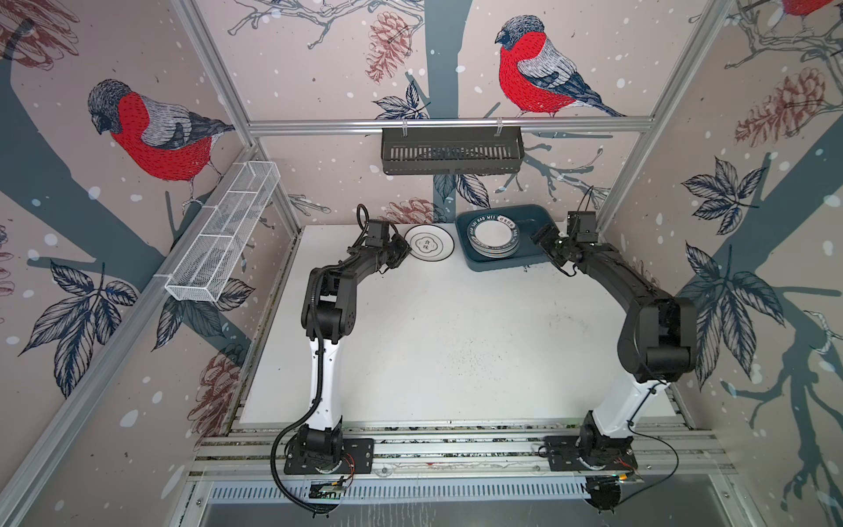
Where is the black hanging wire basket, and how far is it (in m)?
(431, 151), 1.075 m
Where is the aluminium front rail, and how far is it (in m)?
(404, 451), 0.756 m
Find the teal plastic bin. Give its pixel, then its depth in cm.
(476, 261), 107.6 cm
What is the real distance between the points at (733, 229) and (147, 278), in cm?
122.6
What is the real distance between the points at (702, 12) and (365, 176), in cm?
98.3
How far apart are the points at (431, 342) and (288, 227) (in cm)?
72.2
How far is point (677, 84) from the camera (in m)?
0.843
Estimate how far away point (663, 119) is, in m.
0.910
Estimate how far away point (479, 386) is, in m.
0.849
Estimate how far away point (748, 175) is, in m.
0.657
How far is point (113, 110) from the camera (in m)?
0.579
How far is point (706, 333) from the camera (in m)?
0.777
